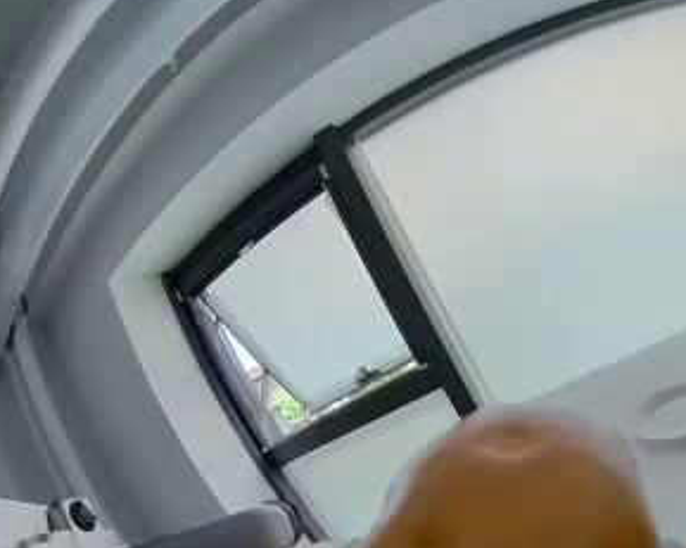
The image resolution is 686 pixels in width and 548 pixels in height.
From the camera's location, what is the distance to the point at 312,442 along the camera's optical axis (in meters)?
1.34

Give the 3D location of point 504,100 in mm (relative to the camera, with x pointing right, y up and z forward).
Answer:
(463, 584, 1072)

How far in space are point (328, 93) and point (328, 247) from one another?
0.53m

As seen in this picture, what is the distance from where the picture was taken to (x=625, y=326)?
0.87m

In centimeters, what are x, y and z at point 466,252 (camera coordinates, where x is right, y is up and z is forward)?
(37.9, 7.8, 111.8)

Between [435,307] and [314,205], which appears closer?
[435,307]

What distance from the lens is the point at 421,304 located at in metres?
1.10

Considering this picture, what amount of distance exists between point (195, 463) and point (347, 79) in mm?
1310

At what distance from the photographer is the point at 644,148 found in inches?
33.73

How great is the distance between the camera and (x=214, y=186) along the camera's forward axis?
4.197 ft

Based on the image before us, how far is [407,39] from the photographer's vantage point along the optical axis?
3.137ft

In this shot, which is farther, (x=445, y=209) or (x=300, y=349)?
(x=300, y=349)

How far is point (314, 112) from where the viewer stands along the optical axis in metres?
1.15

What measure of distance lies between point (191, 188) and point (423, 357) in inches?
35.52

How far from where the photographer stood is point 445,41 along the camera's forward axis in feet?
3.29

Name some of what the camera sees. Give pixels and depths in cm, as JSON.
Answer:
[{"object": "plate", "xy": [684, 411], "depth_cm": 29.1}]

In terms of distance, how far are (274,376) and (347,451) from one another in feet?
1.76

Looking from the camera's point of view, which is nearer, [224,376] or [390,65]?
[390,65]
